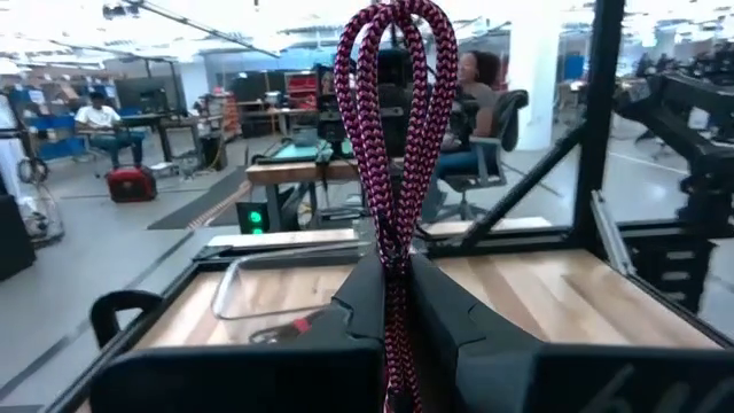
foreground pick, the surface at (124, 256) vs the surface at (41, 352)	The surface at (41, 352)
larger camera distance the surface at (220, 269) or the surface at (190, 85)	The surface at (190, 85)
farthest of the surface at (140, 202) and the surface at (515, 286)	The surface at (140, 202)
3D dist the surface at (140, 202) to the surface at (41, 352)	2.88m
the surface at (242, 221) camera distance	2.50m
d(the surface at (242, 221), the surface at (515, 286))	2.20m
